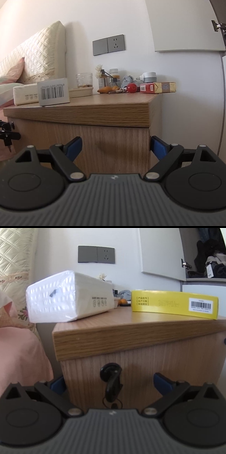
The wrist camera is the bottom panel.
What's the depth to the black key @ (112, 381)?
Roughly 10.3 cm.
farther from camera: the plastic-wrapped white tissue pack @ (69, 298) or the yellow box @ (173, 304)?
The yellow box.
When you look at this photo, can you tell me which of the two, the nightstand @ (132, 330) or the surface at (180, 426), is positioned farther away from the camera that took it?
The nightstand @ (132, 330).
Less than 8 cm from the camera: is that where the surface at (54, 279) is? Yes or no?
No.
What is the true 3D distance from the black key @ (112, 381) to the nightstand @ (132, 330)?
Roughly 4.8 cm.
